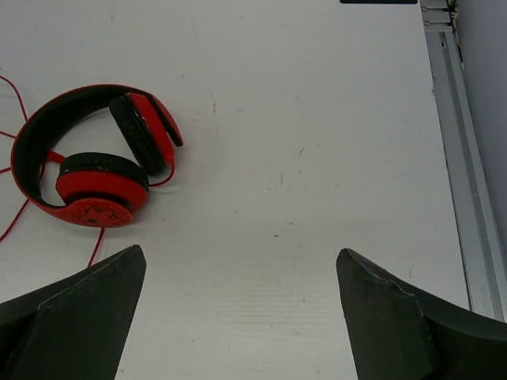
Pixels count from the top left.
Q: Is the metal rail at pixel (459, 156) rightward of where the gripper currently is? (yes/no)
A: Yes
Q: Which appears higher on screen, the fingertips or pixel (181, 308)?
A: The fingertips
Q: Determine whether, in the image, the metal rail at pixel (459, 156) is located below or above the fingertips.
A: Above
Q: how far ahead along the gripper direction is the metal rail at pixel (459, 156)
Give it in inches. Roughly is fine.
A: 10 in
